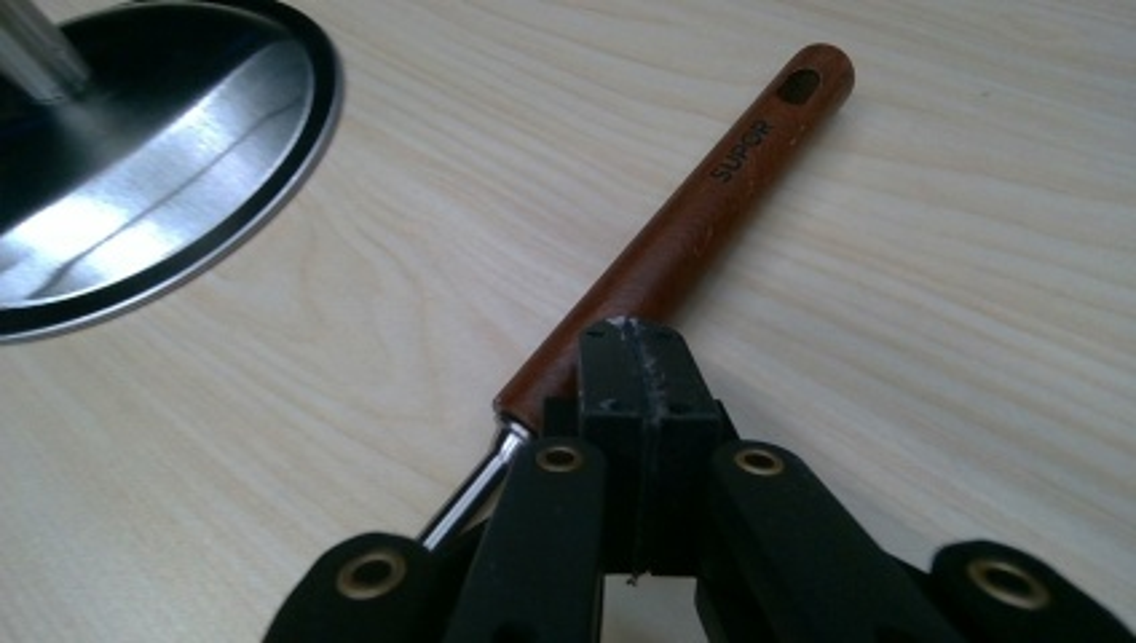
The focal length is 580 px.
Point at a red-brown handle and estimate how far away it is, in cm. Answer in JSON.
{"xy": [644, 285], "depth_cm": 10.1}
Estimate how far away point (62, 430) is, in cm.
12.9
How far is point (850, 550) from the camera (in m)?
0.05
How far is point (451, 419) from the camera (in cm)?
12.2
